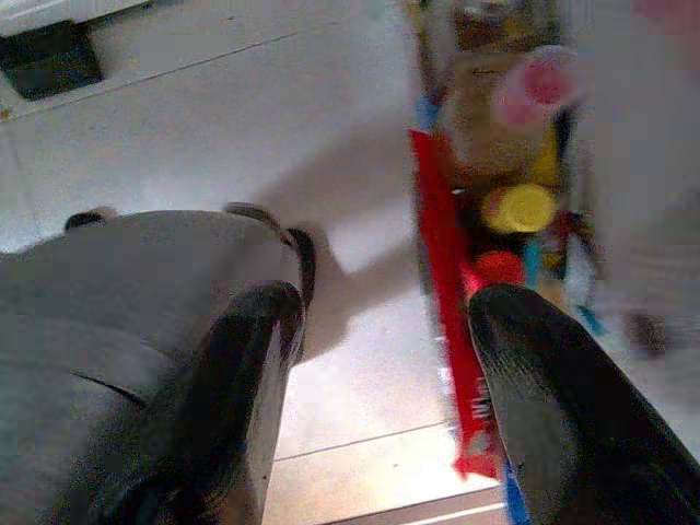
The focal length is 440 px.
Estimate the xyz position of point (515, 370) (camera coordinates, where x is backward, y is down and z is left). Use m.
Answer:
(-0.078, 0.020, -0.030)

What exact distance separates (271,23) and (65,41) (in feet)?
0.90

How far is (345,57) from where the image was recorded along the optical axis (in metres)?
0.58

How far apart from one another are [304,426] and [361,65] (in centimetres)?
52.0

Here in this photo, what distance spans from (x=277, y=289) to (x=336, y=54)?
565mm

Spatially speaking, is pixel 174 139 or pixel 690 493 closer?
pixel 690 493

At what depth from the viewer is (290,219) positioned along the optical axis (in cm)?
61.8

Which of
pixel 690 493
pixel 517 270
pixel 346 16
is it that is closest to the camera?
pixel 690 493

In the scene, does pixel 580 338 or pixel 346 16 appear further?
pixel 346 16

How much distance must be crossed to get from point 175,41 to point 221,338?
63.5 centimetres

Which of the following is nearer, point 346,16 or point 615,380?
point 615,380

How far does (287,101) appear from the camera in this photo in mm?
597

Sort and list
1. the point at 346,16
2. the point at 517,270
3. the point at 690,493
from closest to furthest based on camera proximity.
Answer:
the point at 690,493 < the point at 517,270 < the point at 346,16

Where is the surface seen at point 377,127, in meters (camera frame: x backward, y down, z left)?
(-0.597, -0.176, -0.039)

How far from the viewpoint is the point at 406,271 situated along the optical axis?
24.42 inches

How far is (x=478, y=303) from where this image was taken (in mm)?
94

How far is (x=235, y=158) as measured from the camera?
0.61 m

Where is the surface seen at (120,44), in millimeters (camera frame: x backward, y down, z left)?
(-591, -286, 306)

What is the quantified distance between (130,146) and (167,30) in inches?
6.41

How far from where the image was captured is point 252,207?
0.62 metres

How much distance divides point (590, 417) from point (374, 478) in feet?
2.22

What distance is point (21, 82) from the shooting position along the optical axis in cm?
60.3

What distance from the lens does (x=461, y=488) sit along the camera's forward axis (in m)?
0.66
